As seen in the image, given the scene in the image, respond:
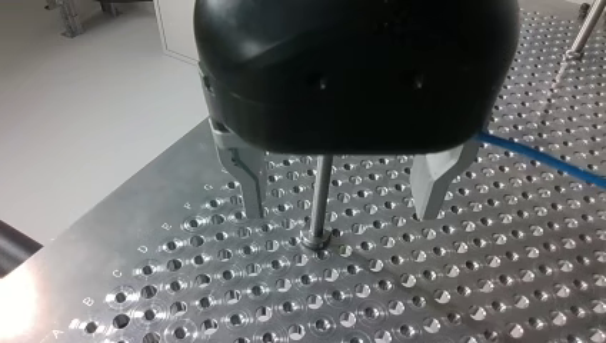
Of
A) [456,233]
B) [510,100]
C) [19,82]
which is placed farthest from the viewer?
[19,82]

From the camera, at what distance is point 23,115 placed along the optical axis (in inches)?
56.58

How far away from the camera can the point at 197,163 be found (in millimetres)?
313

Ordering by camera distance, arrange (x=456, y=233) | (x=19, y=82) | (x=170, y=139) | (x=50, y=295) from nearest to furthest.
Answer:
(x=50, y=295), (x=456, y=233), (x=170, y=139), (x=19, y=82)

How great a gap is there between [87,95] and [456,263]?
1.576 m

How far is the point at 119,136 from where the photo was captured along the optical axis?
1.394 meters

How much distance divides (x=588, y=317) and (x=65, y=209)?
48.38 inches

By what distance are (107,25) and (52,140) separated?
77.8 centimetres

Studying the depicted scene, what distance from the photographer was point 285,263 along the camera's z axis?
257 mm

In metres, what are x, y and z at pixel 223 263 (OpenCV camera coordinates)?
(-0.048, 0.048, 0.254)

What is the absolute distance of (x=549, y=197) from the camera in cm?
31.1

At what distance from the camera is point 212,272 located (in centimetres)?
24.9

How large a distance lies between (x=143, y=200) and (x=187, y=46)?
60.30 inches

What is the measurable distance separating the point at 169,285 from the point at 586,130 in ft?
1.176

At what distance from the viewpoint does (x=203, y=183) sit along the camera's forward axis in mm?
299

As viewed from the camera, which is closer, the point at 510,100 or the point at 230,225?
the point at 230,225

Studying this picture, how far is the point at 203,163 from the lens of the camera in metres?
0.314

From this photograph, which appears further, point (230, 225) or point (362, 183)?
point (362, 183)

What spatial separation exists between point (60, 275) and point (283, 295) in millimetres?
124

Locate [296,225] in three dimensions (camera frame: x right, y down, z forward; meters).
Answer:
(-0.006, 0.028, 0.278)

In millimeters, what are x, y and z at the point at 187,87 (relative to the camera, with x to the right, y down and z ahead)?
(-440, -346, 1614)

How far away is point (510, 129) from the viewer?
367 mm

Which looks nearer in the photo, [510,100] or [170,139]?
[510,100]
